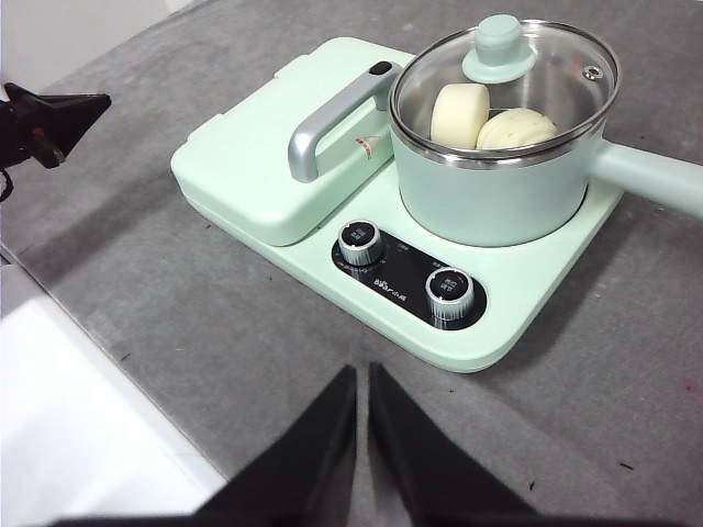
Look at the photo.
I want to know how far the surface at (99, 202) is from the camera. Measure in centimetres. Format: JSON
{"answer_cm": 58.5}
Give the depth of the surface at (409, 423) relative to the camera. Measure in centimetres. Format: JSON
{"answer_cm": 9.1}
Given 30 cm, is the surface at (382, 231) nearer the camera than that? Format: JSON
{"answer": false}
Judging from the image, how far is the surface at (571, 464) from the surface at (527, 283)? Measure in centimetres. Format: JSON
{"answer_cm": 12.4}
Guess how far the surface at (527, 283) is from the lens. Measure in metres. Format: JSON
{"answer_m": 0.357}
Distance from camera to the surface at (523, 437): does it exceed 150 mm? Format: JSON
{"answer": true}
